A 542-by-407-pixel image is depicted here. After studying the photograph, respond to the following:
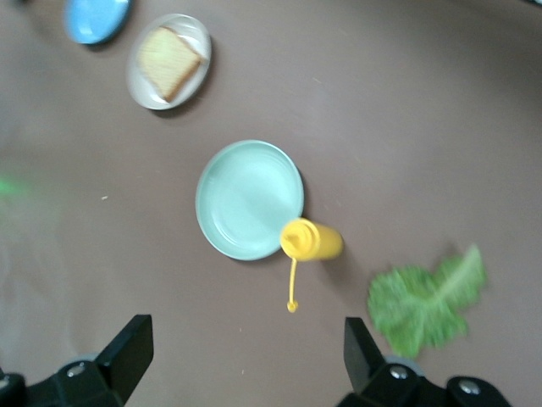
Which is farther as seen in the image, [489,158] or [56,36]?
[56,36]

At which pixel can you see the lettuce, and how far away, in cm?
[428, 302], 42.2 cm

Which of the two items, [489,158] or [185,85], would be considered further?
[185,85]

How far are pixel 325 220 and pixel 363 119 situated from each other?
0.546 feet

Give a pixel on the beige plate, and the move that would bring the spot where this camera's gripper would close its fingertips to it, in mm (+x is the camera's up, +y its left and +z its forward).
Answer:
[197,38], offset (390, 139, 484)

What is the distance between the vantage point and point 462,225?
432 millimetres

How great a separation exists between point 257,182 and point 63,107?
1.966 ft

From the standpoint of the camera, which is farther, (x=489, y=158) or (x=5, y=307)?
(x=5, y=307)

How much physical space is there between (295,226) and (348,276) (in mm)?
166

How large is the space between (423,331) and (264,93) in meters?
0.449

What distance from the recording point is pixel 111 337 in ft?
2.174

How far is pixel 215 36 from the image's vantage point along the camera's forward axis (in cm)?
64.6

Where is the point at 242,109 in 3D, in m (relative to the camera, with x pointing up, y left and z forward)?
(0.174, 0.056, 0.600)

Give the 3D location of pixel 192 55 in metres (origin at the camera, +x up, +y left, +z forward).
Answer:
(0.291, 0.157, 0.636)

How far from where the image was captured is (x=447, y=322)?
0.418m

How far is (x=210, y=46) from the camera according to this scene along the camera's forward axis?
62.4cm

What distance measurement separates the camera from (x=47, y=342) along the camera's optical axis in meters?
0.738

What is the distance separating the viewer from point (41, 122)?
0.850 m

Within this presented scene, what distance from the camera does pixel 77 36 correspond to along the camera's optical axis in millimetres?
790
